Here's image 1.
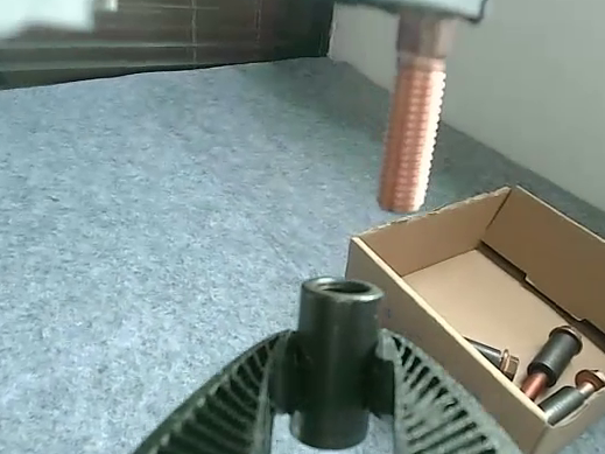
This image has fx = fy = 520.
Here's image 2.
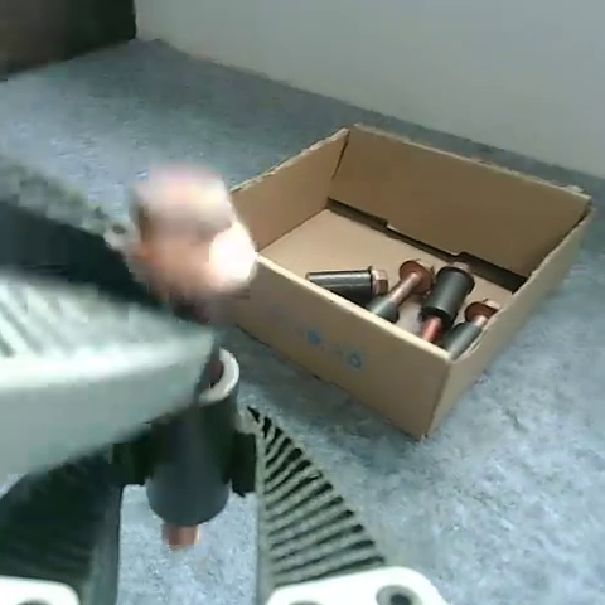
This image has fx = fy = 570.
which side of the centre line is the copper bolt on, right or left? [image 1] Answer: right
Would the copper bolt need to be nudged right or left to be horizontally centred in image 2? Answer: right
